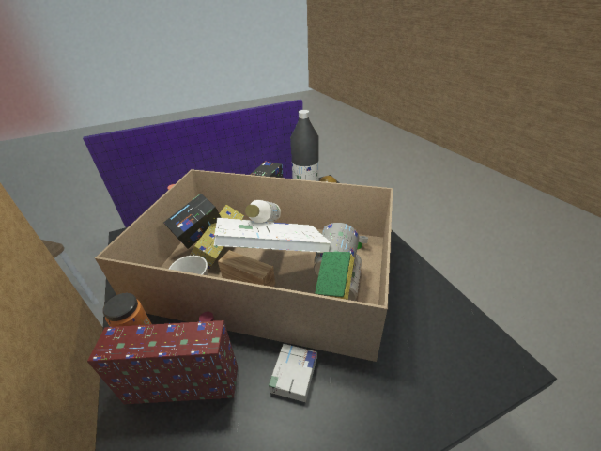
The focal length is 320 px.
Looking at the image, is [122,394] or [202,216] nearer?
[122,394]

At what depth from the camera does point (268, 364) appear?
2.115 ft

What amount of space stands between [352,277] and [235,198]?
0.462 metres

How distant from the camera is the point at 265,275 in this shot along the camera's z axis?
0.747 metres

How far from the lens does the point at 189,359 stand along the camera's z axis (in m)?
0.507

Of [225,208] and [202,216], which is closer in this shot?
[202,216]

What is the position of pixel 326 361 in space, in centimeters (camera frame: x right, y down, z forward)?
(5.3, 27.7, 64.5)

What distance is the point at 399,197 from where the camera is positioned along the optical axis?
273.1 centimetres

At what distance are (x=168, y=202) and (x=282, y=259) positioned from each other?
0.352 meters

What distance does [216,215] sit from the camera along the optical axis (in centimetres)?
85.8

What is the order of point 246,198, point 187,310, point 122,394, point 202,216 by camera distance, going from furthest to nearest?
point 246,198 > point 202,216 > point 187,310 > point 122,394

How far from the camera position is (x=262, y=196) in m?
0.960

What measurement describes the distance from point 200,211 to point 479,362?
0.717 meters

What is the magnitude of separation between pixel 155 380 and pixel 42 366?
0.458m

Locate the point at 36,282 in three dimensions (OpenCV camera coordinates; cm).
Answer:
(-72.0, 15.5, 86.1)

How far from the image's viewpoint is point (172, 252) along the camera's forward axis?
920mm

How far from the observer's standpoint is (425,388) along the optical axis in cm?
59.5

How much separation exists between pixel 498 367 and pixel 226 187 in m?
0.811

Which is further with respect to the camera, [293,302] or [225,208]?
[225,208]

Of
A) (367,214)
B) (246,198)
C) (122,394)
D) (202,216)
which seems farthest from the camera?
(246,198)

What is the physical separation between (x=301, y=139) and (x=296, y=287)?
43.5cm

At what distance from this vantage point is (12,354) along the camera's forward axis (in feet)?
2.248

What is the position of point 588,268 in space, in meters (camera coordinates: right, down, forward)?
(1.830, 0.272, 2.010)
